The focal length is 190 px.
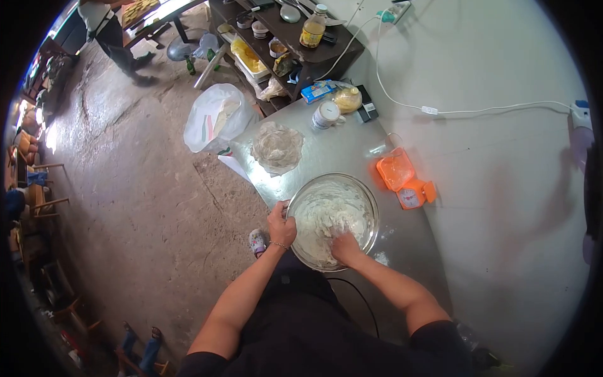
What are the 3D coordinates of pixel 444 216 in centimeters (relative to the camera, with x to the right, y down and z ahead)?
(67.4, 13.1, 73.1)

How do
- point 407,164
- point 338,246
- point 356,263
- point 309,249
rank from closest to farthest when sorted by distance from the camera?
point 356,263
point 338,246
point 309,249
point 407,164

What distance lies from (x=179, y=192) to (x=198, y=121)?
791 millimetres

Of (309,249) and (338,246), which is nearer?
(338,246)

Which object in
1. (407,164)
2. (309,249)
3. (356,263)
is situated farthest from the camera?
(407,164)

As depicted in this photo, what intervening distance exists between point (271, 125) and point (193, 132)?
407mm

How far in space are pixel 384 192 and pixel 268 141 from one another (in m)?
0.53

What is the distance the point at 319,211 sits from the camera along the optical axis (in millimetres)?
718

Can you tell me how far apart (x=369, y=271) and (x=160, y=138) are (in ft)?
5.63

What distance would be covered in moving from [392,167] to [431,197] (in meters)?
0.22

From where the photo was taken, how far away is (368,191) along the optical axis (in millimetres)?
614

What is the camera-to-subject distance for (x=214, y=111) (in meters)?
0.88

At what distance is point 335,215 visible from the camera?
64.4 centimetres

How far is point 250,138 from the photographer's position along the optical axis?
2.260 feet

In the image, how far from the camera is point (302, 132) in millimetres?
721

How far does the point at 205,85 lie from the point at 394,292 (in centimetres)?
184.2

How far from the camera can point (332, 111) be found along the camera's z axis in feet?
2.12

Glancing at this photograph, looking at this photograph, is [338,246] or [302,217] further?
[302,217]

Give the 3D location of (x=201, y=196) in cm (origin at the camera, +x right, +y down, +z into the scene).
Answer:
(-76.4, 5.9, 134.3)

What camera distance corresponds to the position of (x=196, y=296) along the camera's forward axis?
1.29 m

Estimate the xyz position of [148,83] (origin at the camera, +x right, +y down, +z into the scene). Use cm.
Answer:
(-150.2, -103.3, 123.9)

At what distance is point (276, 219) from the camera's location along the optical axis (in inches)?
20.41
